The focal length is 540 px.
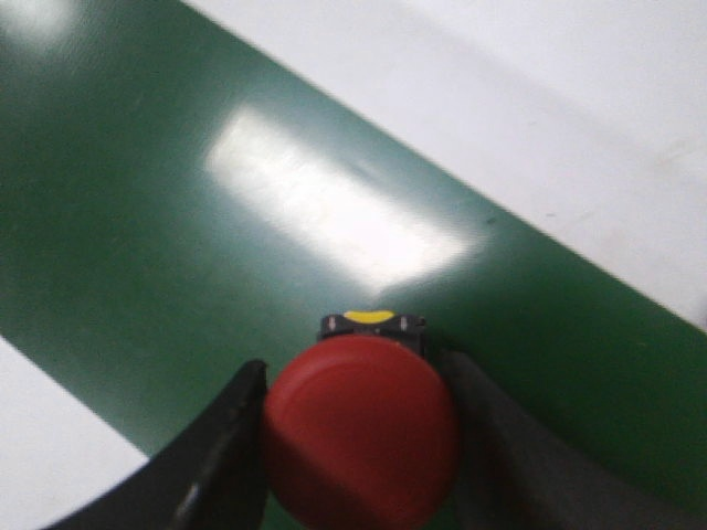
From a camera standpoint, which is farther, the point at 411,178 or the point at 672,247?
the point at 672,247

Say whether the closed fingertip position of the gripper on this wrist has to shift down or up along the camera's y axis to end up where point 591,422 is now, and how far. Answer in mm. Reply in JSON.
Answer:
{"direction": "down", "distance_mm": 25}

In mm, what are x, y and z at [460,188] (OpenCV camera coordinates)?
(40, -23, 199)

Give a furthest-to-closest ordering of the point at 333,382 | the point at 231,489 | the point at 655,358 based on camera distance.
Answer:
the point at 655,358
the point at 333,382
the point at 231,489

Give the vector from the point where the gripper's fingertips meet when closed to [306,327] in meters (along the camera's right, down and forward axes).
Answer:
(-0.019, -0.004, 0.087)

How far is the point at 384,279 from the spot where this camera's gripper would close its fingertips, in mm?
87

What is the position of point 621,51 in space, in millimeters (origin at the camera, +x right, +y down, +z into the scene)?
(132, -98, 268)

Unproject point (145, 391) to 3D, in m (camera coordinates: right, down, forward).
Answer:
(-0.079, 0.054, 0.210)

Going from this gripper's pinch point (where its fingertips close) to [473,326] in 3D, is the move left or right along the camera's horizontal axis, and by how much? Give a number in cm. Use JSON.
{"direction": "right", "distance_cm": 4.1}

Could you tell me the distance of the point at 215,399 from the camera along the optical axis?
9.8 centimetres

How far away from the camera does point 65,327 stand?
0.219m

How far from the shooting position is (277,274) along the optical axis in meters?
0.207

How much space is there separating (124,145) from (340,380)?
0.168 meters

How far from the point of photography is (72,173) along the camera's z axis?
0.740ft

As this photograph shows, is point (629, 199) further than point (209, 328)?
Yes

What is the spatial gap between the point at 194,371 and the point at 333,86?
0.162m

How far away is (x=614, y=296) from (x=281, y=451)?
147 mm

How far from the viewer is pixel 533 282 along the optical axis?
0.192 meters

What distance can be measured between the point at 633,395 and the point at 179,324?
0.164m

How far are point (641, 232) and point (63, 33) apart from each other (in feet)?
0.894

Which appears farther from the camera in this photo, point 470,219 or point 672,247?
point 672,247

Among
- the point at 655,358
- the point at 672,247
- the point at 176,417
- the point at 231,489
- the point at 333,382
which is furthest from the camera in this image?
the point at 672,247

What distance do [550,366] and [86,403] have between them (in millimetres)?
174

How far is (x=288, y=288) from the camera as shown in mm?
206

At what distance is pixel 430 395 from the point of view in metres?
0.098

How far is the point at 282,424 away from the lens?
8.8cm

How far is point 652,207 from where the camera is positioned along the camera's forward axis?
0.846 ft
